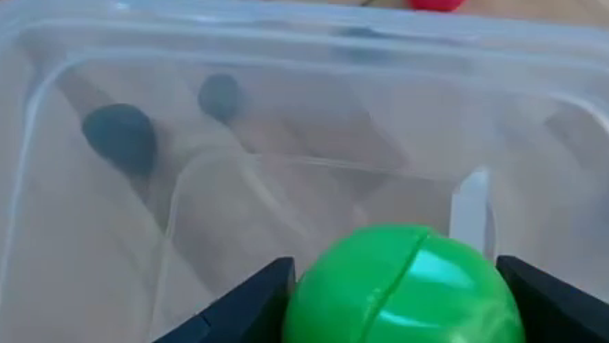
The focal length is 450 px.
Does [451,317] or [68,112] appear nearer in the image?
[451,317]

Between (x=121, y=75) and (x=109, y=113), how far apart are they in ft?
0.050

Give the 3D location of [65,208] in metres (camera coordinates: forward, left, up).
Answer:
(0.176, 0.089, -0.014)

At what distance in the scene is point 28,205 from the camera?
179 millimetres

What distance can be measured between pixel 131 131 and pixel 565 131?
0.516ft

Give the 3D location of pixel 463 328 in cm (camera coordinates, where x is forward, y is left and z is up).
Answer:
(7.0, -2.6, -2.6)

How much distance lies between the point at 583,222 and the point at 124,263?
0.164 m

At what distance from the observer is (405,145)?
15.6cm

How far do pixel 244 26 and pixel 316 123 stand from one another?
44 millimetres

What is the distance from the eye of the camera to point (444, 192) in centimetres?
15.2

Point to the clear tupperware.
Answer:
(321, 35)

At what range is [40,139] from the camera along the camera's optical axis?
0.597 ft

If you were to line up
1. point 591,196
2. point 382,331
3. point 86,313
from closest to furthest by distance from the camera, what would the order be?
1. point 382,331
2. point 591,196
3. point 86,313

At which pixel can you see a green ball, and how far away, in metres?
(401, 338), 0.070 metres

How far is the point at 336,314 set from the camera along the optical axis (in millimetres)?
75

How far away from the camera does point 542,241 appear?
14.3 cm

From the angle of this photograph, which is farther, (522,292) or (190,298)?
(190,298)

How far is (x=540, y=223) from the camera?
144 mm

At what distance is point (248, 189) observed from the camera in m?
0.164
